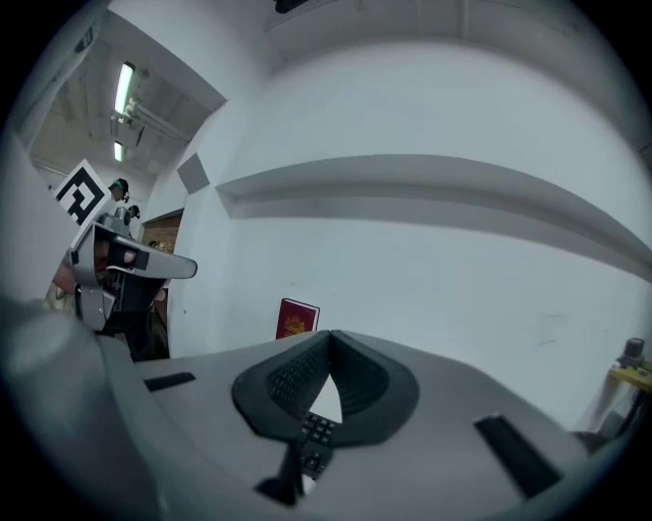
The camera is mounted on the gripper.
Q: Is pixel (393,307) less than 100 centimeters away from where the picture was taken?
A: Yes.
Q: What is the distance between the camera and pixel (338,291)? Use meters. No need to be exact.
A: I'd say 0.53 meters.
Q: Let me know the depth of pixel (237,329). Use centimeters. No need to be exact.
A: It's about 69 centimeters away.
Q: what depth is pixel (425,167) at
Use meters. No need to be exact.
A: Pixel (425,167) sits about 0.38 meters away.
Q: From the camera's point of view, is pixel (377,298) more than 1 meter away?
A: No.
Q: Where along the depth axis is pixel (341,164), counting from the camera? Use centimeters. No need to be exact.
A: 46 centimeters or so.
